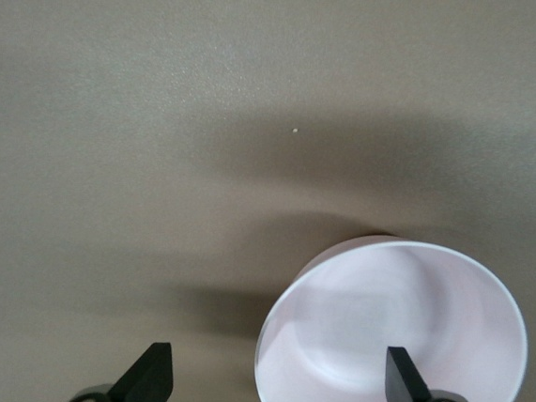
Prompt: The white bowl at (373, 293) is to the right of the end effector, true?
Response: yes

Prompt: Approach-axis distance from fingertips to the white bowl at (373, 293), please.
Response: To be level with the white bowl at (373, 293), the gripper must still advance 33 millimetres.

